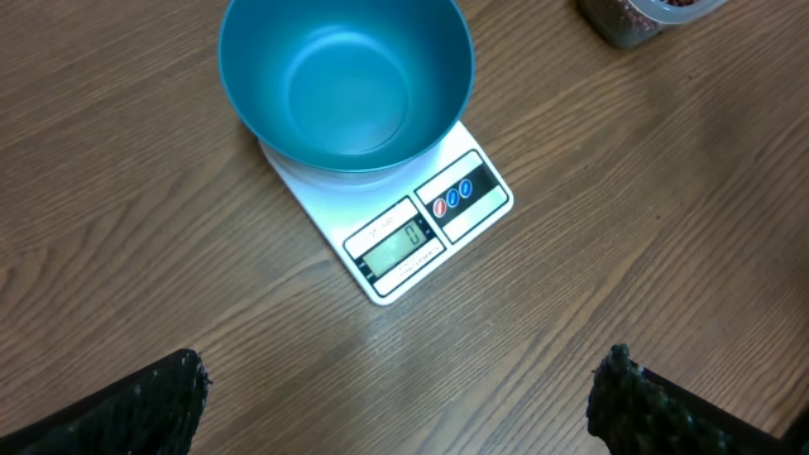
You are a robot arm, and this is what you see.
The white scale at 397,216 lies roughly 24.1 cm from the fingertips.
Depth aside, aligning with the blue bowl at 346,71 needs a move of 4.7 cm left and 4.1 cm up.
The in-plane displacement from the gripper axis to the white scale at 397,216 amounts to 0.7 cm left and 6.6 cm down.
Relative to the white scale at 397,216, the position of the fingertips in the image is lower.
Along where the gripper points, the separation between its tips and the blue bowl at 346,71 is 27.9 cm.
